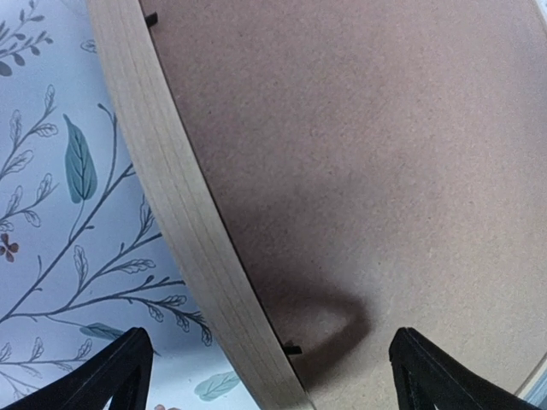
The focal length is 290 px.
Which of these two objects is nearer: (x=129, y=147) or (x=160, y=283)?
(x=129, y=147)

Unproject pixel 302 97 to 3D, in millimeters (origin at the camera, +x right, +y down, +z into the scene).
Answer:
(11, -37, 99)

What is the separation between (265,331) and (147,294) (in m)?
0.050

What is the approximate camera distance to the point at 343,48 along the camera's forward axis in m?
0.102

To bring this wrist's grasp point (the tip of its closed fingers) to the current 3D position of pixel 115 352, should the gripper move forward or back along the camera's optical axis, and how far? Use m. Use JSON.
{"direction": "back", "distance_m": 0.022}

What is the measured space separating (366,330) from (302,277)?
1.54 inches

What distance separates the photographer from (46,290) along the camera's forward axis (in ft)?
0.303

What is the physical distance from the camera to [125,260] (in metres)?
0.101

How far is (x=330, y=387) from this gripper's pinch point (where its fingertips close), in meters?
0.038

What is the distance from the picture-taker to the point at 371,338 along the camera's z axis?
0.356ft

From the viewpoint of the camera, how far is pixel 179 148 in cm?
8.0

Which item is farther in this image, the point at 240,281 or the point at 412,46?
the point at 412,46

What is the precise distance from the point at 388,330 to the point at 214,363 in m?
0.076

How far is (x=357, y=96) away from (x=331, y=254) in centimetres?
6.1

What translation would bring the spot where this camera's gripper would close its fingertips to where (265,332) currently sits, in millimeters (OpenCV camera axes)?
(-2, -10, -7)

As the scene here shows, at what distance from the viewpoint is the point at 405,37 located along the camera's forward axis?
0.358ft

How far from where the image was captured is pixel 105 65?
73 mm

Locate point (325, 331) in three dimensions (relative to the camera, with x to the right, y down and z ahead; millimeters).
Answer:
(21, 51, 104)

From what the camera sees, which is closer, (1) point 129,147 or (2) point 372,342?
(1) point 129,147

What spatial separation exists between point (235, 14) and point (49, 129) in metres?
0.086

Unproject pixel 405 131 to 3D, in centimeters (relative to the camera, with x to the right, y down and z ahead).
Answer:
(5.5, -2.9, 10.9)

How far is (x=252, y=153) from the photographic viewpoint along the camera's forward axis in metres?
0.096

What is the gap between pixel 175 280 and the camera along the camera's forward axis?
106 mm

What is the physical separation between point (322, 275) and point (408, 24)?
12.0 centimetres

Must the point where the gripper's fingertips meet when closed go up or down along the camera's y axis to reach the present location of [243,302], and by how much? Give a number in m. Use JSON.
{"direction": "up", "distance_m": 0.021}
